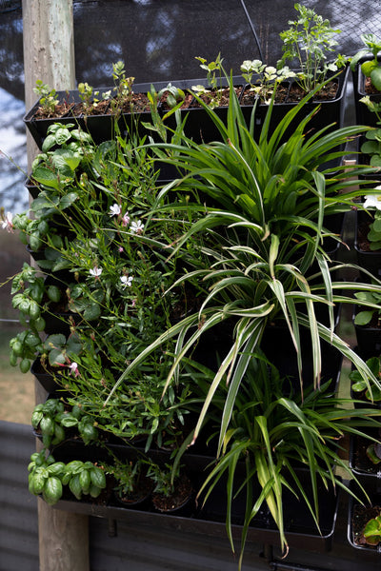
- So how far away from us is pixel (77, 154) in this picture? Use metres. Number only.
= 1.62
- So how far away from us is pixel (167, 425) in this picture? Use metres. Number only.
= 1.56
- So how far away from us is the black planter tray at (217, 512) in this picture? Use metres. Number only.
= 1.65
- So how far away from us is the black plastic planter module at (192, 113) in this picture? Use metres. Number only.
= 1.59
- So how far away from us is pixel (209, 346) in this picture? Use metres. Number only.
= 1.66
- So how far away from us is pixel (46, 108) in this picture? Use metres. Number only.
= 1.72
